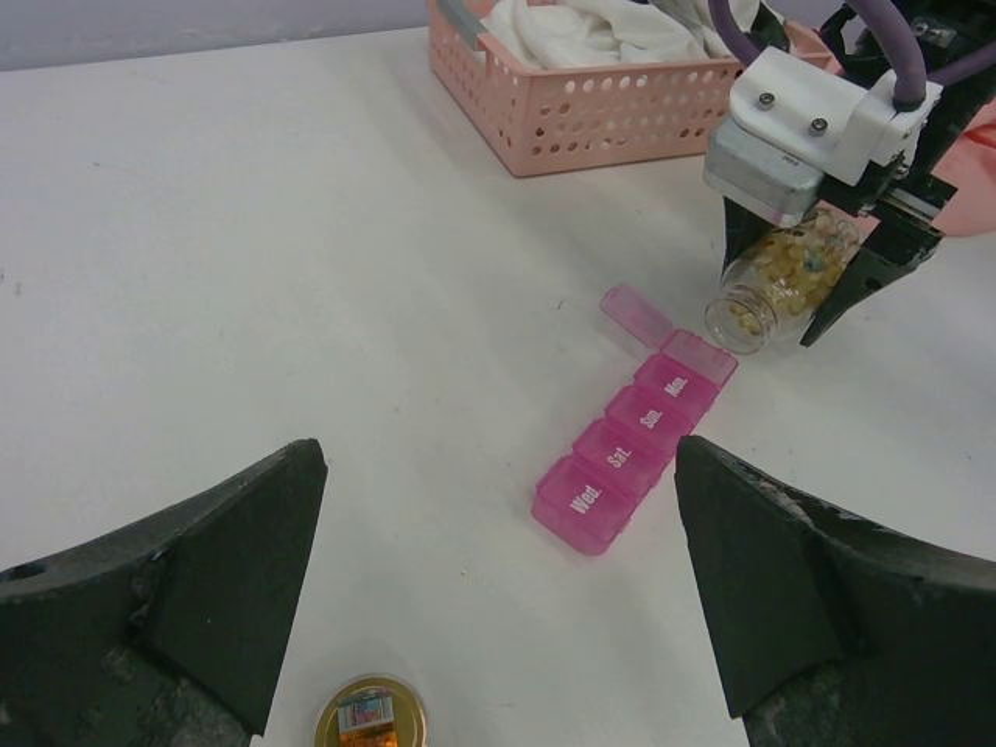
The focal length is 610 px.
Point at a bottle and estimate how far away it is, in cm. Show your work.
Position in the image: (780, 280)
Opposite edges: (743, 254), (817, 306)
Size in pixels = sqrt((817 - 743)^2 + (306 - 254)^2) = 90 px
True size ≈ 4.6 cm
Depth = focal length * true size / size in pixels = 610 * 4.6 / 90 = 31.2 cm
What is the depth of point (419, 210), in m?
0.411
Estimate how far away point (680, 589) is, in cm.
26.2
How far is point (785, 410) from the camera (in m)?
0.337
